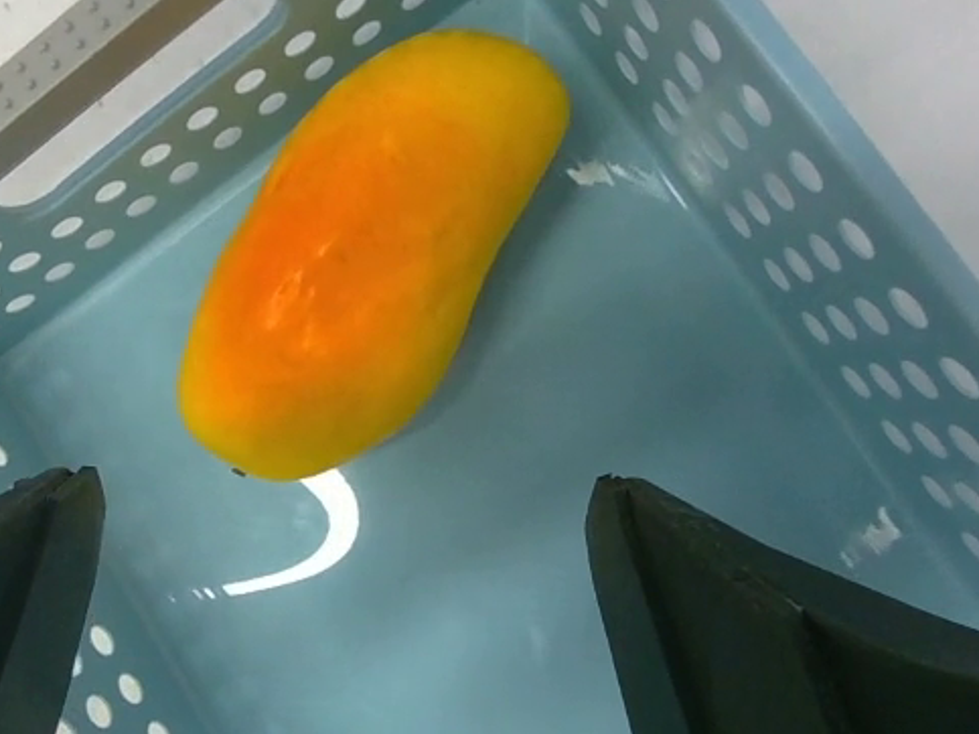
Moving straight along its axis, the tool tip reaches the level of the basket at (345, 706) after 0.6 centimeters.
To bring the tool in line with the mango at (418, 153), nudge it right.
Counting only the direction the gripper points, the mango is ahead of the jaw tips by 7.3 centimeters.
